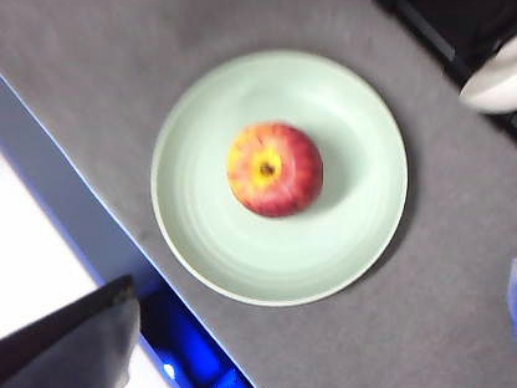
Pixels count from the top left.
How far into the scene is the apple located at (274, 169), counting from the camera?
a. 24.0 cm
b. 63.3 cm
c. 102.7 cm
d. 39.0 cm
d
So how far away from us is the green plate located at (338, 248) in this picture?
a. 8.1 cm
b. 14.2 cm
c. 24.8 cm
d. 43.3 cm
d
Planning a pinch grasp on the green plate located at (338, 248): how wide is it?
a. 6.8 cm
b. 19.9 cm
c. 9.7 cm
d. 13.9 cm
b
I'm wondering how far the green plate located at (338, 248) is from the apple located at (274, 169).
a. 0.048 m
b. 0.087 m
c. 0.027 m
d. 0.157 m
b
